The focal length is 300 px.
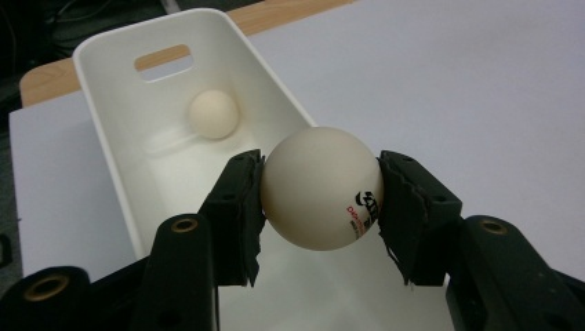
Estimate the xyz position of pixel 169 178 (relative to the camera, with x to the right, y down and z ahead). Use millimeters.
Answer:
(-99, 10, 239)

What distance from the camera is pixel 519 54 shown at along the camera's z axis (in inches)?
13.32

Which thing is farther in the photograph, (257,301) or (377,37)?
(377,37)

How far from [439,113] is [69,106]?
1.162ft

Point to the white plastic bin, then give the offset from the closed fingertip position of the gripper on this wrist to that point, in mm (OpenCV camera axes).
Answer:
[104,148], offset (-98, -16, 26)

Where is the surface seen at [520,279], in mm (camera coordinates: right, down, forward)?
(41, 21, 54)

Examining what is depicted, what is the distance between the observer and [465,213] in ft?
0.742

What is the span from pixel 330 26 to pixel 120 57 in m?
0.247

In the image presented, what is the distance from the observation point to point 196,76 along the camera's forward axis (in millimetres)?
241

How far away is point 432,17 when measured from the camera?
37.8 centimetres

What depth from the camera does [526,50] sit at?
343 mm

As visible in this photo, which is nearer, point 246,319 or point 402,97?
point 246,319

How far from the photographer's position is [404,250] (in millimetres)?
82

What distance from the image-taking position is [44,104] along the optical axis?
0.288m

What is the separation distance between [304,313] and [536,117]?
28.2cm

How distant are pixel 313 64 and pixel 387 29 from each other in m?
0.113

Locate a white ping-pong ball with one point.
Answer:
[320,188]

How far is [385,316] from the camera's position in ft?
0.582

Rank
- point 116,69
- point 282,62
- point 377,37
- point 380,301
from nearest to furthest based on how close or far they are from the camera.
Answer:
point 380,301 → point 116,69 → point 282,62 → point 377,37
